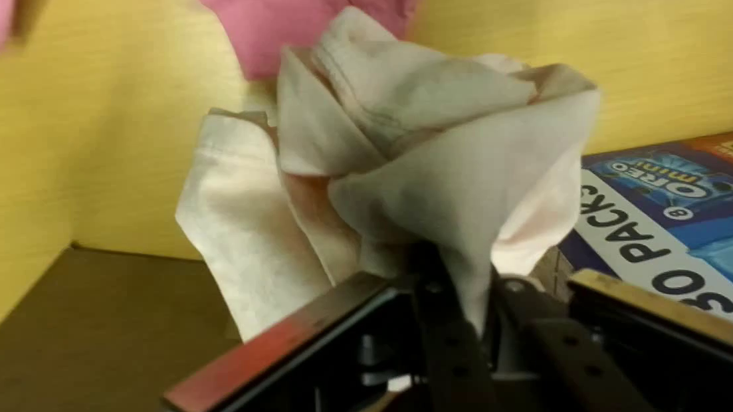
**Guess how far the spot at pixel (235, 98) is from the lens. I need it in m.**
0.337 m

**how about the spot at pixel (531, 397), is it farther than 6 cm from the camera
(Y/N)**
Y

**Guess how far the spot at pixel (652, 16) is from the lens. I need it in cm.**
33.2 cm

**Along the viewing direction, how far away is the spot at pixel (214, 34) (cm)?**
31.8 cm

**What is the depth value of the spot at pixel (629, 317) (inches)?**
4.4 in

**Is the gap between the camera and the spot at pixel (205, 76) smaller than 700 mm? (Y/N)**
Y

